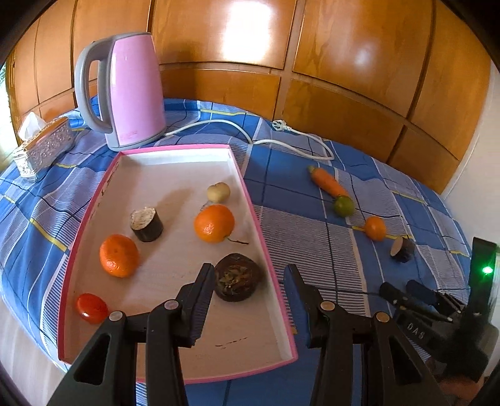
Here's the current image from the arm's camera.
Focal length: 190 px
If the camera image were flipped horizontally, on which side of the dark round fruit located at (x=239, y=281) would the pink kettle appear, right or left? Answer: Right
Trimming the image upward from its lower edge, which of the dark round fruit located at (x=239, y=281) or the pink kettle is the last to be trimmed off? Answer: The pink kettle
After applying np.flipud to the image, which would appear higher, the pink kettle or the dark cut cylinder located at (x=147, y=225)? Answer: The dark cut cylinder
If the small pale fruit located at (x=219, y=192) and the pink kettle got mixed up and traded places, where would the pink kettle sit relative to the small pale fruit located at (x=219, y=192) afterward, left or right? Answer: Right
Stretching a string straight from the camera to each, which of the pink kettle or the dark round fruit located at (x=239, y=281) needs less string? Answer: The dark round fruit
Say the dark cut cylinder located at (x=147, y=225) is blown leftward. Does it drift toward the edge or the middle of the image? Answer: The edge
